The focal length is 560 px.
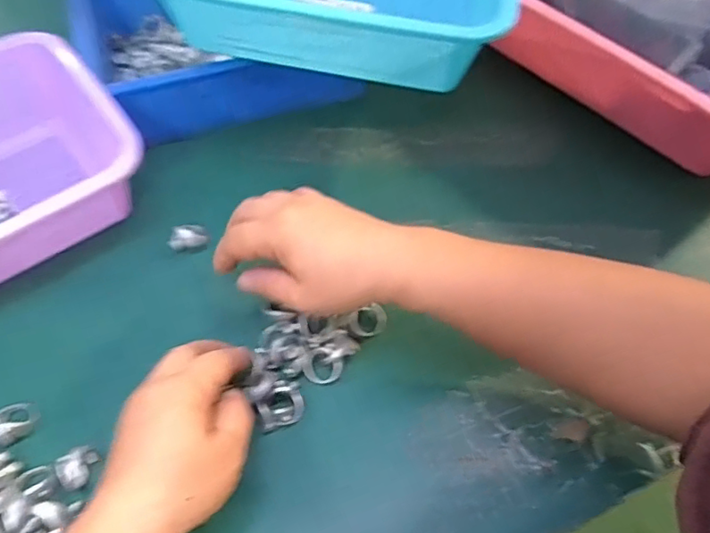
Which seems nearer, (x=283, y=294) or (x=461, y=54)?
(x=283, y=294)

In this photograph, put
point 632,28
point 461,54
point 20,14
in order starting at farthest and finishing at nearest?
1. point 20,14
2. point 632,28
3. point 461,54

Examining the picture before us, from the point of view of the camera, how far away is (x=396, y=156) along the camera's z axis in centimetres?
48.7

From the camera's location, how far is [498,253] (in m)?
0.311

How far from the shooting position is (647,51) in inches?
18.88

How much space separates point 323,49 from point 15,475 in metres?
0.359

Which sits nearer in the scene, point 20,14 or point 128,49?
point 128,49

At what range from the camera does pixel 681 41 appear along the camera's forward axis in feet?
1.496

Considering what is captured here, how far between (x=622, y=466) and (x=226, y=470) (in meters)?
0.247

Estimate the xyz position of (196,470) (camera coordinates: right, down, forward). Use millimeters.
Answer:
(-77, 100, 263)

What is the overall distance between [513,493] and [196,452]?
7.71 inches

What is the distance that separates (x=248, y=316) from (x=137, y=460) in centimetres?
14.9

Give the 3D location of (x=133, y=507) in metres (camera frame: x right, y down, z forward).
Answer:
(-0.105, 0.115, 0.254)

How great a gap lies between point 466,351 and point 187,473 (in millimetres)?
202

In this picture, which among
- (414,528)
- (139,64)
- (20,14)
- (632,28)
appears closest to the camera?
(414,528)

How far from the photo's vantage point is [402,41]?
0.408 metres

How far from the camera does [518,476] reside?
0.345 m

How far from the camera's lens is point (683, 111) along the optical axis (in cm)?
42.6

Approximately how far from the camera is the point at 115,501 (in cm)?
25.8

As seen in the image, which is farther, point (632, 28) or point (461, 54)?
point (632, 28)

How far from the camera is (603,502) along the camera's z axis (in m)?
0.340

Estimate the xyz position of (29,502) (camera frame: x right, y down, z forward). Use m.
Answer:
(-0.192, 0.140, 0.313)

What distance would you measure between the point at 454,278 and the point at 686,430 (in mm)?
139
